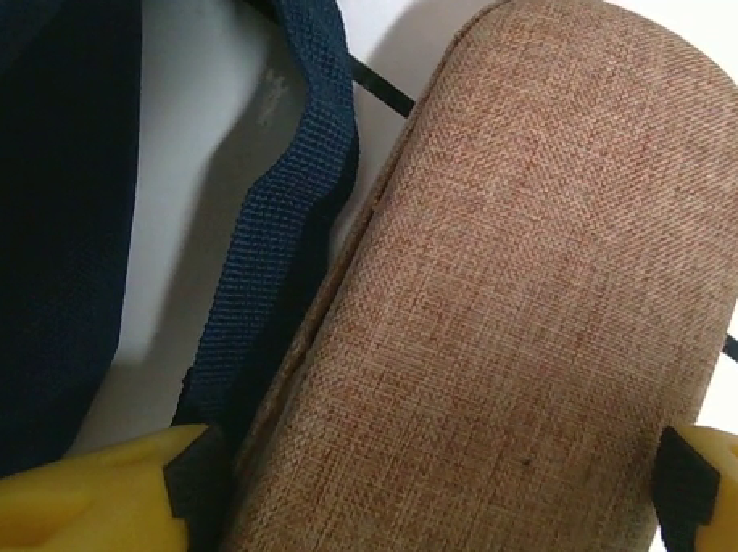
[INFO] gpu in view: no
